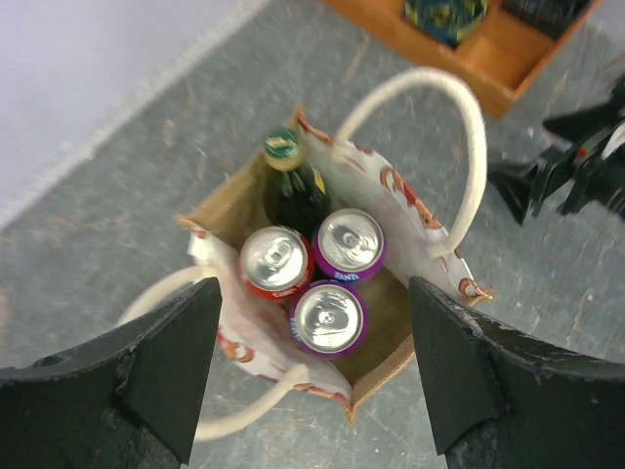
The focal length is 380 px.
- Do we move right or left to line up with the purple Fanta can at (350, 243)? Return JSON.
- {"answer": "right"}
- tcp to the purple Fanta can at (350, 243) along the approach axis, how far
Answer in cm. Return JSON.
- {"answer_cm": 11.7}
